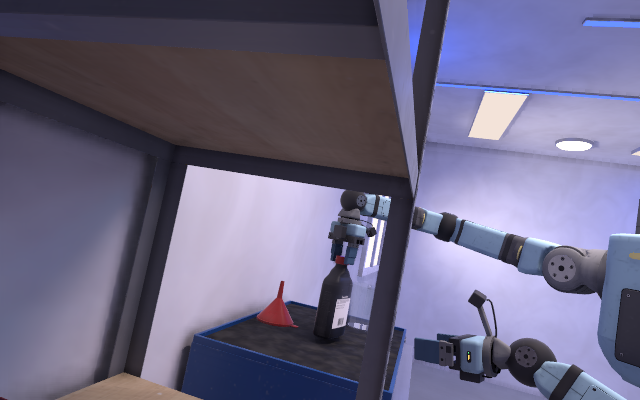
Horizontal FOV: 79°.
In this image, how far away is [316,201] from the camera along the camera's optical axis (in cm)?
175.5

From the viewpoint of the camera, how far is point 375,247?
3.852 meters

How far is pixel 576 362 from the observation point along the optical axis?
13.393 feet

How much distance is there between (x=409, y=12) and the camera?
225.6 centimetres

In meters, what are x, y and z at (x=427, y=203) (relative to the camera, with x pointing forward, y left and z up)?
(4.678, -1.290, -0.042)

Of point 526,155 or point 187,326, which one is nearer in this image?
point 187,326

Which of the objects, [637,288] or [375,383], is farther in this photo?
[637,288]

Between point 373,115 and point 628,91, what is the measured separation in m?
3.184

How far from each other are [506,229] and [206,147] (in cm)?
441.4

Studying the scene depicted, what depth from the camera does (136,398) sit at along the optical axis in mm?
607

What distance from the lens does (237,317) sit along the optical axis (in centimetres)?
115.9

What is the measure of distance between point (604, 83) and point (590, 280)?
7.757 feet

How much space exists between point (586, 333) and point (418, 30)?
145.15 inches

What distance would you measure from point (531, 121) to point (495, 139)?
22.60 inches

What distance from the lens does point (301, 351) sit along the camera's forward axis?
0.959 m

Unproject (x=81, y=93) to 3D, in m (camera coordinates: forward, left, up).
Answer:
(0.465, 0.285, 0.127)

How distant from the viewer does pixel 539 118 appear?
3.421m

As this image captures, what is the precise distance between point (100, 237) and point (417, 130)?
0.533 metres

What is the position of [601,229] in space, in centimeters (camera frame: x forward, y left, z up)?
(418.2, -301.9, -31.6)

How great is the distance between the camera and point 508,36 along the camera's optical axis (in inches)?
90.71

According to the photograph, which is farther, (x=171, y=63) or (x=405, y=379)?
(x=405, y=379)

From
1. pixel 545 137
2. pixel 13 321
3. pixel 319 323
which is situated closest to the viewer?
pixel 13 321

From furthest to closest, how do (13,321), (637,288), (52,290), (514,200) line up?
(514,200)
(637,288)
(52,290)
(13,321)
